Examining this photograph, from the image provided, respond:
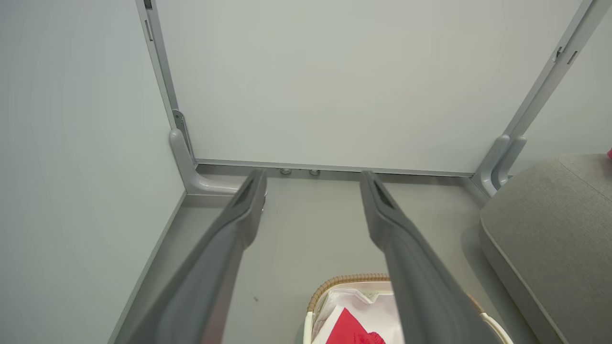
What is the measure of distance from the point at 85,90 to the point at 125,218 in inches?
8.00

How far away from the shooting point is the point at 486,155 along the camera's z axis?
2.461 feet

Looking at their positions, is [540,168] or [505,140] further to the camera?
[505,140]

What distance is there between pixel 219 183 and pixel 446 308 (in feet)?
2.033

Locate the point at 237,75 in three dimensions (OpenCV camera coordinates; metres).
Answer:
(-0.169, -0.212, 0.560)

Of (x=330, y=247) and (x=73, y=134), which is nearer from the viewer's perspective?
(x=73, y=134)

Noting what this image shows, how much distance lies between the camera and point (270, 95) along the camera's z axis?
594 mm

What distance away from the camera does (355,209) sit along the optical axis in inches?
28.06

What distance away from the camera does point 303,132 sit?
667 millimetres

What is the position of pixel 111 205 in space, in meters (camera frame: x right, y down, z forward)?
(-0.294, 0.063, 0.336)

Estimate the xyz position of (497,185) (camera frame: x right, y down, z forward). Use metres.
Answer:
(0.657, 0.077, 0.789)

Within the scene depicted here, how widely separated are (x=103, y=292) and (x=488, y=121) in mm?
960

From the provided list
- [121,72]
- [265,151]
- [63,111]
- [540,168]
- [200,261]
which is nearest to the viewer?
[200,261]

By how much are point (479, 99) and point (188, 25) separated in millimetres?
752

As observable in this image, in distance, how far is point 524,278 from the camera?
447mm

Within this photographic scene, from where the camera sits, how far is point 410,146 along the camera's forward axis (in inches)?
28.16

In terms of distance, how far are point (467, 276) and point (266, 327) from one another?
0.501 meters

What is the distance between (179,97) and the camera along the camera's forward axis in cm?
58.2

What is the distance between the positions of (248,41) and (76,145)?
1.254 ft

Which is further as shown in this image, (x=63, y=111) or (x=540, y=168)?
(x=540, y=168)

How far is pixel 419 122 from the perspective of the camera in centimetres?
66.5

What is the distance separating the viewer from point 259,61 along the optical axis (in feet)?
1.780

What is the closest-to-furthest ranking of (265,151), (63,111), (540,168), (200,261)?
(200,261) → (63,111) → (540,168) → (265,151)
